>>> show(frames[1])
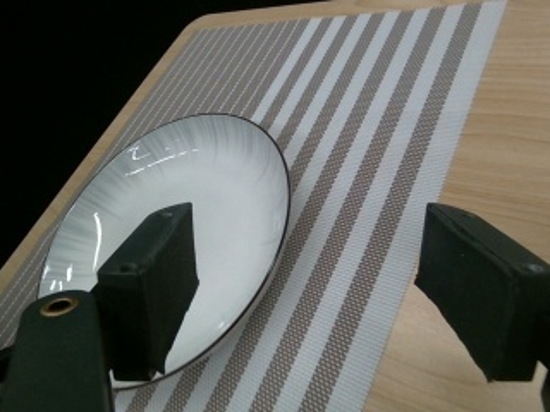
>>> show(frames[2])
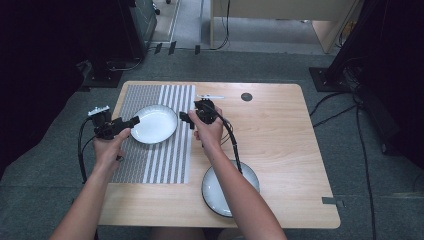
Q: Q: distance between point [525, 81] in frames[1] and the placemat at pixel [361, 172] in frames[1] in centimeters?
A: 10.2 cm or so.
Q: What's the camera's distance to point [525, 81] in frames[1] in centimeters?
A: It's about 20.6 cm away.
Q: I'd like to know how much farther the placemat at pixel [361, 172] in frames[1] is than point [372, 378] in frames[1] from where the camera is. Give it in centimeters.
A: My estimate is 5.8 cm.
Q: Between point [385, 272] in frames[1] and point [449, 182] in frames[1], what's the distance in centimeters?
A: The distance is about 5.9 cm.
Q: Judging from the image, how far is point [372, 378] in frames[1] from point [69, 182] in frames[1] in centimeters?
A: About 32.3 cm, straight-line.
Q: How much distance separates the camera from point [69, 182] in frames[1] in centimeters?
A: Its depth is about 35.7 cm.
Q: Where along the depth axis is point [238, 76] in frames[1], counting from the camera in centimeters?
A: It's about 32.8 cm away.
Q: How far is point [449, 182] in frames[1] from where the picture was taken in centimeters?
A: It's roughly 19.4 cm from the lens.
